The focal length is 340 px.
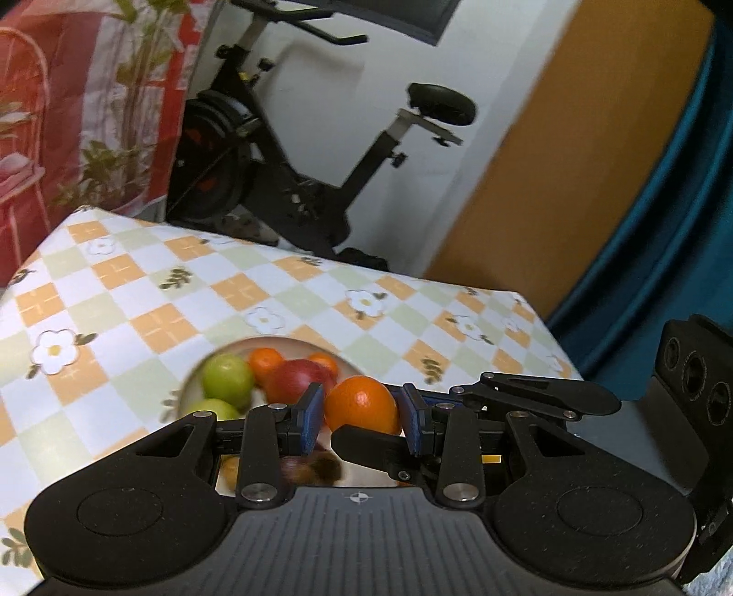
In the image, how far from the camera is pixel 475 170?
3.728ft

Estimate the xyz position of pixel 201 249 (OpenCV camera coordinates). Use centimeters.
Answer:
(-21.3, -8.1, 42.1)

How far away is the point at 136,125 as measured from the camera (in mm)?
678

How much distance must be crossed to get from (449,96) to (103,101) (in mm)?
846

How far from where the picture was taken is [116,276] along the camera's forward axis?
0.322 metres

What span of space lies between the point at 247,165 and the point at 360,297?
80.4cm

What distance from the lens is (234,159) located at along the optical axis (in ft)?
3.237

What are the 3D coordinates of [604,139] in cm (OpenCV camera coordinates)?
(48.4, -33.8, 48.8)

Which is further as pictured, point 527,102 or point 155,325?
point 527,102

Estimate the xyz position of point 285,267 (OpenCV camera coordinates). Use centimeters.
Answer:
(-10.3, -5.9, 46.3)

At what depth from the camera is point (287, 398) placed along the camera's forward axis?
24.6 centimetres

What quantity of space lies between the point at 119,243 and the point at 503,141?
67.6 cm

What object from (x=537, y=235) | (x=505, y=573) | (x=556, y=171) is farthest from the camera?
(x=537, y=235)

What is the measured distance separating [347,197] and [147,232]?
2.310ft

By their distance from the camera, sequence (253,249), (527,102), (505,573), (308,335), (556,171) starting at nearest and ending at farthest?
1. (505,573)
2. (308,335)
3. (253,249)
4. (527,102)
5. (556,171)

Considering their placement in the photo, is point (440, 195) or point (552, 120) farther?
point (440, 195)

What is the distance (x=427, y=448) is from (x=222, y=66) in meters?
1.186

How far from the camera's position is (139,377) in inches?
10.11

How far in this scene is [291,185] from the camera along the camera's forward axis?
83.1 cm

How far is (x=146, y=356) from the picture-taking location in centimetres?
27.6

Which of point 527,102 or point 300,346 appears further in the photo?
point 527,102

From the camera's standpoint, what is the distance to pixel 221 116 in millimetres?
897

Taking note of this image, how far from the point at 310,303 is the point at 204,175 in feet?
2.926
